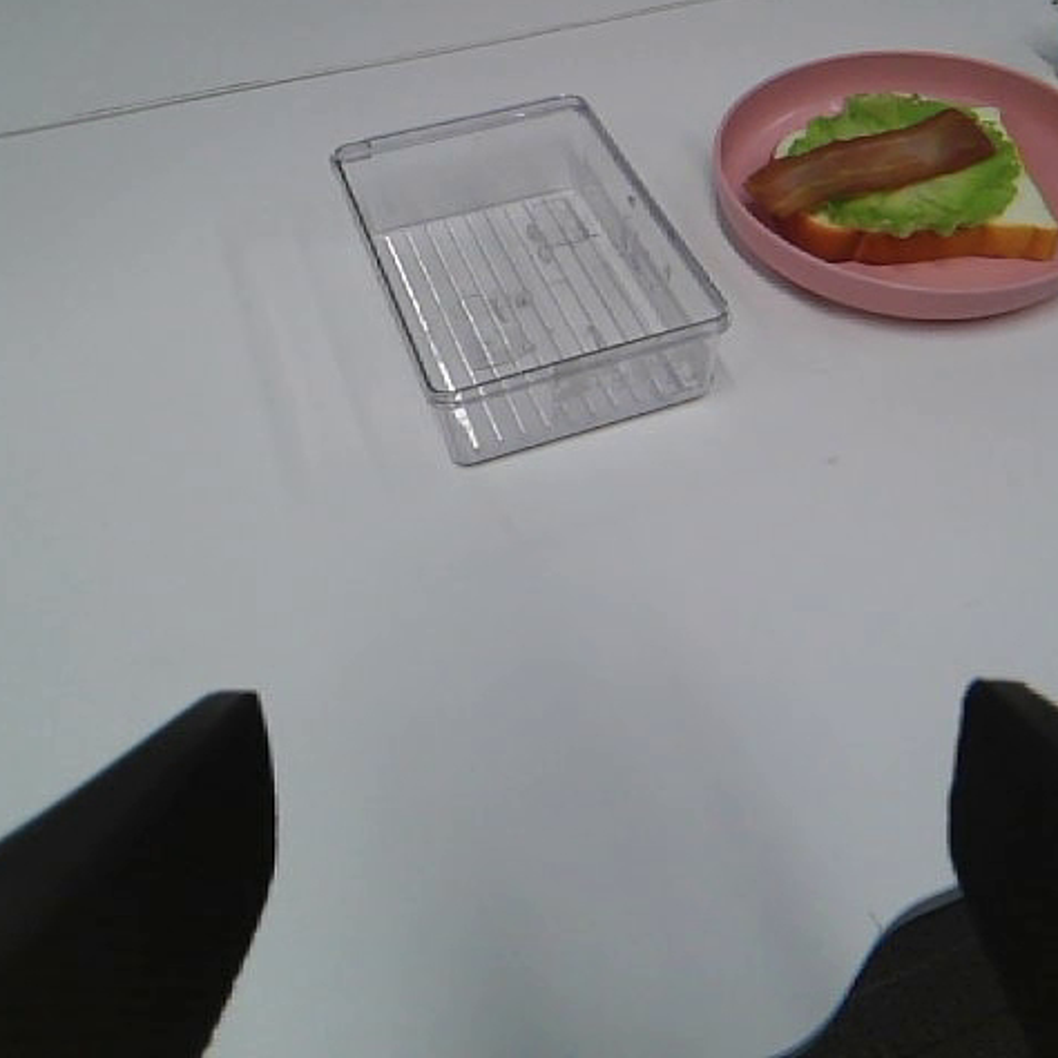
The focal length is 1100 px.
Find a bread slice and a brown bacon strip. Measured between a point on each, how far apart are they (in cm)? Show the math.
Bread slice: pixel (1023, 231), depth ≈ 54.1 cm
Brown bacon strip: pixel (949, 141), depth ≈ 56.7 cm
Difference in the image plane ≈ 5.8 cm
Depth difference = 56.7 - 54.1 = 2.6 cm
Total distance = √(difference in the image plane² + depth difference²) = √(5.8² + 2.6²) = 6.4 cm
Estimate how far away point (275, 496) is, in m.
0.463
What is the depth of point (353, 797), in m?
0.375
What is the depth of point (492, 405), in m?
0.453
